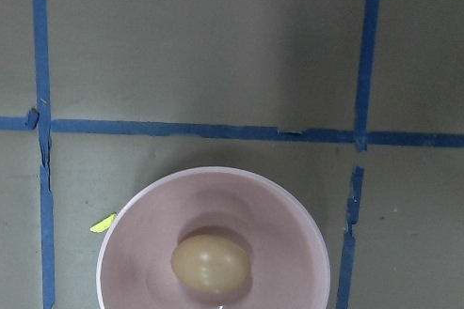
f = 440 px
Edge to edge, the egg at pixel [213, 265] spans 0.057m.
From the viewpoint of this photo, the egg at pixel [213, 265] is 0.306m away.
